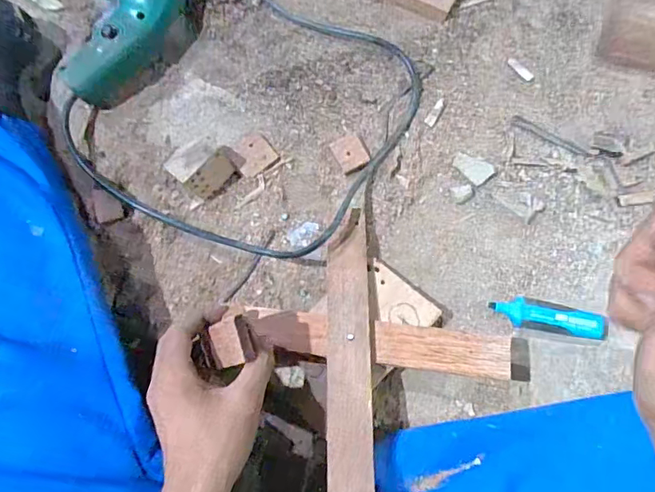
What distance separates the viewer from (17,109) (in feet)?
1.706

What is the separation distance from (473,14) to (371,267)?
30.6cm

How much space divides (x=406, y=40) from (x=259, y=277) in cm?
30.3

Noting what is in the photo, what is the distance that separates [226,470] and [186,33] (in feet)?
1.466

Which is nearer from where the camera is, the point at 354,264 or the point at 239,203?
the point at 354,264

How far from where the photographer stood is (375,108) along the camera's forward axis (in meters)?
0.515

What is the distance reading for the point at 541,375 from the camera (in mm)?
449

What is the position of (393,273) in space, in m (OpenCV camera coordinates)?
(0.062, 0.026, 0.461)

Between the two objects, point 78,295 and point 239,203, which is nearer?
point 78,295

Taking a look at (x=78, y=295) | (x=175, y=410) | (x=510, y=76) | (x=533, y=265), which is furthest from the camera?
(x=510, y=76)

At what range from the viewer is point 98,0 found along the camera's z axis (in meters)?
0.558

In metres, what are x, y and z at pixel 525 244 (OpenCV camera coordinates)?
(0.190, -0.001, 0.474)

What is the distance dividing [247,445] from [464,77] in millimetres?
413

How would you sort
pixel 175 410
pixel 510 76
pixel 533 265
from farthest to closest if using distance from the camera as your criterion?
pixel 510 76, pixel 533 265, pixel 175 410

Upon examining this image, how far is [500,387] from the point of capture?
45.0cm

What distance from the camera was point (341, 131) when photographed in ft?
1.682

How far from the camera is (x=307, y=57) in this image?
21.09 inches

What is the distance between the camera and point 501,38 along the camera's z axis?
529 mm

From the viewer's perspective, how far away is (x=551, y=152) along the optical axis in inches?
19.53

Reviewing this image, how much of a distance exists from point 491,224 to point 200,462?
33.2 cm

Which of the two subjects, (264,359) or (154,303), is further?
(154,303)

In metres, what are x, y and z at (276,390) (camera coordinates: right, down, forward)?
(-0.046, 0.130, 0.445)

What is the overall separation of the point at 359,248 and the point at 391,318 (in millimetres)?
70
